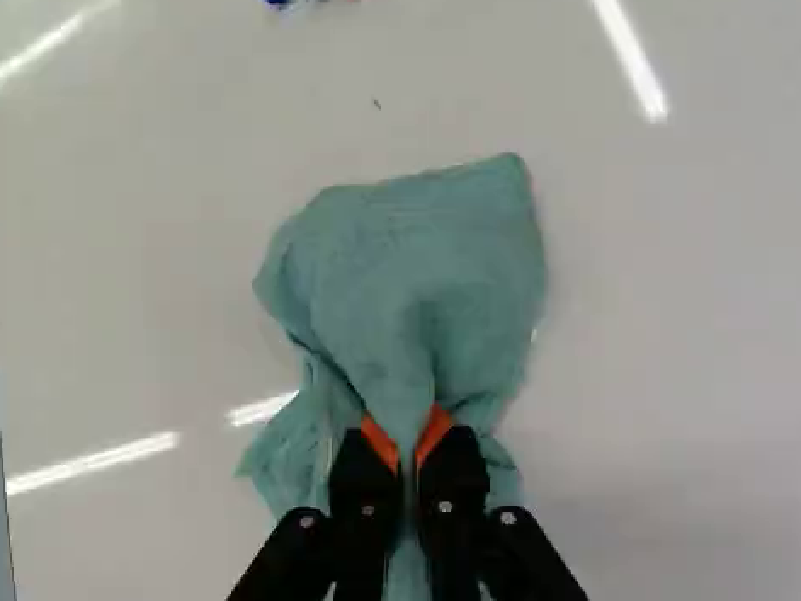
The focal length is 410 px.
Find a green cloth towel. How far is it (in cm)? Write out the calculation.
Position in the image: (405, 285)
Opposite edges: (283, 326), (527, 346)
Apparent size = sqrt((527 - 283)**2 + (346 - 326)**2) = 245 px
Real size ~ 12.7 cm
Depth = focal length * real size / apparent size = 410 * 12.7 / 245 = 21.3 cm
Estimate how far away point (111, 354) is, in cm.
28.0
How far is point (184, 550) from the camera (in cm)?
24.3
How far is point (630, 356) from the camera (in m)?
0.195
